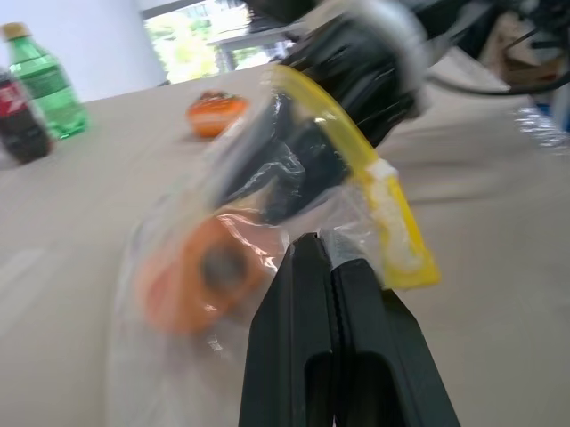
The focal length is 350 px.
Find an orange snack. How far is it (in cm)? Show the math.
Pixel: (216, 110)
Endpoints: (194, 130), (231, 95)
Apparent size = sqrt((231 - 194)**2 + (130 - 95)**2) = 51 px
Actual size ~ 5.8 cm
Distance from the camera = focal length * actual size / apparent size = 350 * 5.8 / 51 = 39.8 cm
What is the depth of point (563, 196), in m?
0.187
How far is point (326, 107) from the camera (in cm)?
11.3
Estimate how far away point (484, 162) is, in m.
0.230
